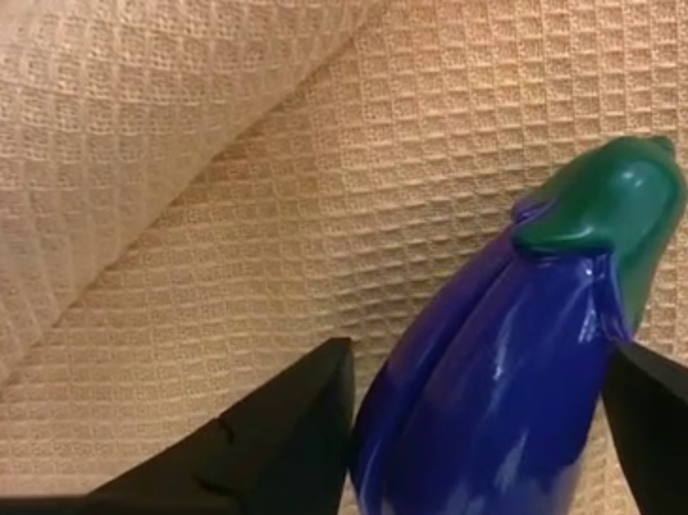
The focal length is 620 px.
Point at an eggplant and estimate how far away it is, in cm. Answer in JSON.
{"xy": [506, 393], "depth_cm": 8.4}
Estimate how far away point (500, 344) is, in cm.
8.5
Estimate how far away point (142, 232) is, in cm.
10.3
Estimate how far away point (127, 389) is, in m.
0.112
